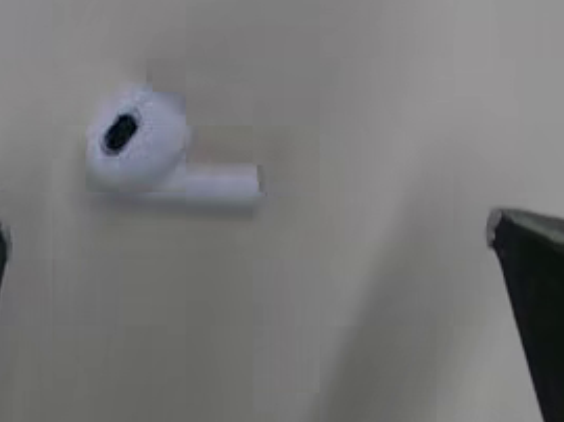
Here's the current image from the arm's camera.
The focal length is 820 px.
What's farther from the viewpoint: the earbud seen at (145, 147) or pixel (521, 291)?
The earbud seen at (145, 147).
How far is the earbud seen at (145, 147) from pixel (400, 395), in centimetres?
6.1 centimetres.
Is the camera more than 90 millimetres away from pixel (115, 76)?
Yes.
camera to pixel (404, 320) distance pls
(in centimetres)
14.2 centimetres.
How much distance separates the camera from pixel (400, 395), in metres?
0.143 metres.
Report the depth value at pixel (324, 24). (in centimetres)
13.1 centimetres.
